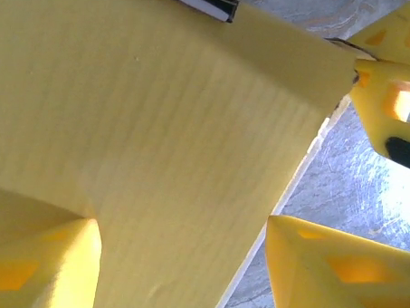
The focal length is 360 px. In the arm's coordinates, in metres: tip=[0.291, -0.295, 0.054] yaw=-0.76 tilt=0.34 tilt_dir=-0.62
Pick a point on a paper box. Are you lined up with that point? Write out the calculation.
Paper box: at (108, 84)
Spot straight below the gripper: (176, 229)
Gap right in the picture ≈ -0.015 m
Gap up in the picture ≈ 0.044 m
Picture right, in the arm's axes = (cos(yaw), sin(yaw)) = (cos(-0.76), sin(-0.76)) = (0.725, -0.689)
Picture up, in the arm's axes = (-sin(yaw), cos(yaw)) = (0.689, 0.725)
Move = gap right × picture right + gap up × picture up = -0.015 × (0.725, -0.689) + 0.044 × (0.689, 0.725) = (0.019, 0.042) m
Target = tip + move = (0.291, -0.295) + (0.019, 0.042) = (0.310, -0.253) m
Length of the move = √(0.019² + 0.042²) = 0.046 m
Lined up (within 0.02 m)? 0.046 ≥ 0.02, so no
